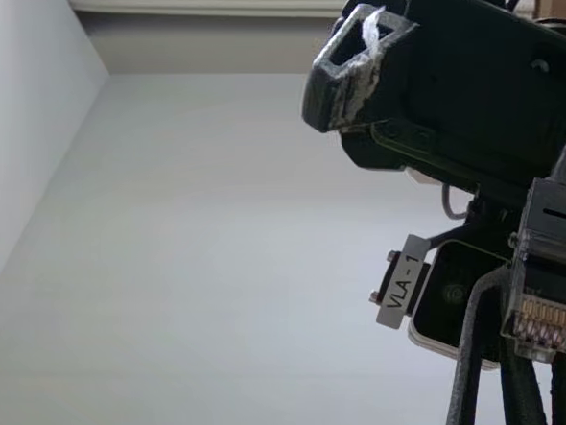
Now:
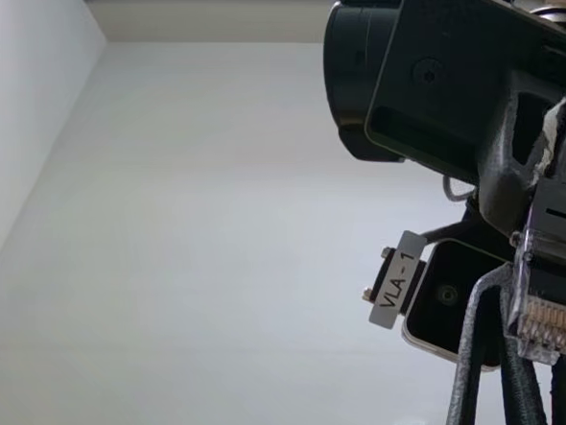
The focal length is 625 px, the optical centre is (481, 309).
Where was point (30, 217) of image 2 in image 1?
[29, 244]
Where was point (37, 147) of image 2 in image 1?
[38, 175]
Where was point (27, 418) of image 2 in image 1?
out of view
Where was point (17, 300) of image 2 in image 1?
[15, 327]
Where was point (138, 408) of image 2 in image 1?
out of view
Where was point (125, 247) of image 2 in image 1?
[124, 273]
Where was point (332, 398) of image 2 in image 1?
[330, 422]
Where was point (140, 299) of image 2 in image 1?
[138, 325]
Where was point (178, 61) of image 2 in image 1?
[179, 92]
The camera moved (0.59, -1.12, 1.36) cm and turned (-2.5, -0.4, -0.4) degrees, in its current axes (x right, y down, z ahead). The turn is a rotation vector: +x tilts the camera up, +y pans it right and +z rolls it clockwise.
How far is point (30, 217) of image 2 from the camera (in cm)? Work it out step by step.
In image 1: (29, 244)
Lens distortion: small
With the camera's turn undone = (29, 244) rotated by (2.5, 0.4, 0.4) degrees = (34, 214)
Parallax in x = 34 - 30 = 4 px, too small to triangulate
Estimated depth ≈ 200.1 cm
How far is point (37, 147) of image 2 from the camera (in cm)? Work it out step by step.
In image 1: (38, 175)
Lens distortion: small
With the camera's turn undone = (38, 175) rotated by (2.5, 0.4, 0.4) degrees = (41, 144)
Parallax in x = 41 - 37 = 4 px, too small to triangulate
Estimated depth ≈ 209.4 cm
